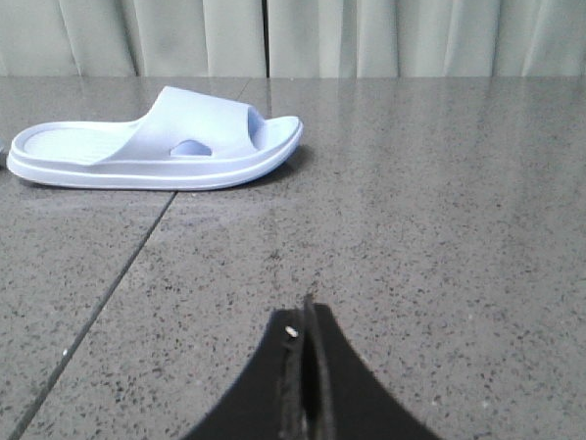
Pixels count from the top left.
Taking depth into account, the spot at pixel 270,386 and the spot at pixel 66,234 are 28 cm apart.
Seen from the camera, the spot at pixel 411,216 lies at a depth of 33 cm.
The distance separating the spot at pixel 506,242 and the spot at pixel 223,174 is roughly 20 cm.
Between the spot at pixel 134,187 and the spot at pixel 362,18, the distance is 45 cm.
From where the picture was taken, the spot at pixel 66,234 is about 32 cm away.
Seen from the camera, of the spot at pixel 223,174 and the spot at pixel 270,386 the further one is the spot at pixel 223,174.
The camera is separated from the spot at pixel 362,18 by 68 cm.
